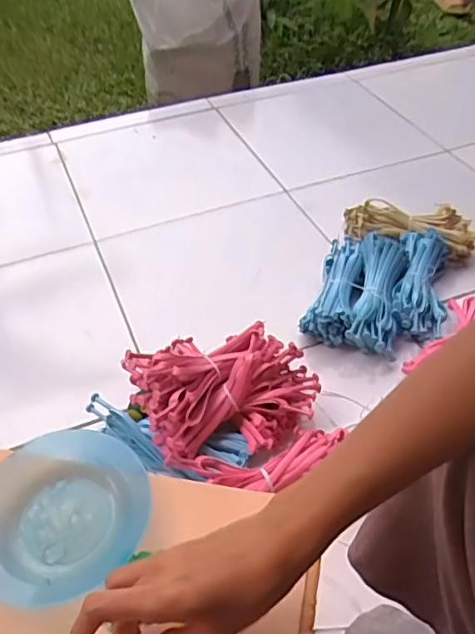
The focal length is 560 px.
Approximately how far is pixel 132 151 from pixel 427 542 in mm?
996

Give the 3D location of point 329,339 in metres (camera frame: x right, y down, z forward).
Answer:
(0.133, 0.034, 0.821)

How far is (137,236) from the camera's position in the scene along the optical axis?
1064 mm

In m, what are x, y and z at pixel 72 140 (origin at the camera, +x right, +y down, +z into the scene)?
(-0.348, -0.373, 1.207)

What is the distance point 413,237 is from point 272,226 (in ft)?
0.895

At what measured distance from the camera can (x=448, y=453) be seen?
308 mm

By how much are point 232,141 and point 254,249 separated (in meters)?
0.292

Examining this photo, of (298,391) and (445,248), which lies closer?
(298,391)

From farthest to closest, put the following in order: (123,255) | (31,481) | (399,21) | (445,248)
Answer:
1. (399,21)
2. (123,255)
3. (445,248)
4. (31,481)

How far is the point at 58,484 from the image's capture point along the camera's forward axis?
435mm

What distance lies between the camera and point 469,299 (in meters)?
0.847

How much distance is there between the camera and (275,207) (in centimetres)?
106.8

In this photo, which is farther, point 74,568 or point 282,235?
point 282,235

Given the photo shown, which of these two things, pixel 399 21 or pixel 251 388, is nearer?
pixel 251 388

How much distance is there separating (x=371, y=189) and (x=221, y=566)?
0.965 metres

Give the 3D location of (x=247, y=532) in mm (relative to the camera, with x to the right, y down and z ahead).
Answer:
(6, 128, 331)

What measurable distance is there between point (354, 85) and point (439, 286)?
2.094 feet

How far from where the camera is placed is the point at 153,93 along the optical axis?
5.474ft

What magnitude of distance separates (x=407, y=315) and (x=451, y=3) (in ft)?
7.037

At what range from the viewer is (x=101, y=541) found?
1.338ft

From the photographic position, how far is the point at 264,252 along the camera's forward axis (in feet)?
3.628

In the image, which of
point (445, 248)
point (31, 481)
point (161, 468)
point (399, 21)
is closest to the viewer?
point (31, 481)

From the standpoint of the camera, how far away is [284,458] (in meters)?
0.672
